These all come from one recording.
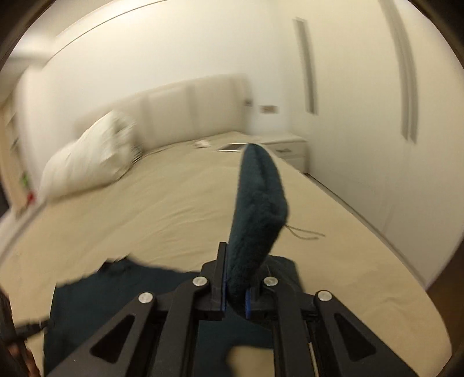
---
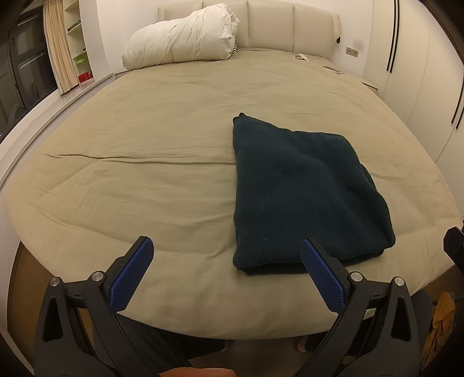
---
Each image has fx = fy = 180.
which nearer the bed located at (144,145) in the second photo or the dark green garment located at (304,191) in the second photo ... The dark green garment.
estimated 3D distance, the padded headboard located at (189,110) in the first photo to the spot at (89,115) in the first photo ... 1.16 m.
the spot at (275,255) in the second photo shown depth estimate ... 0.22 m.
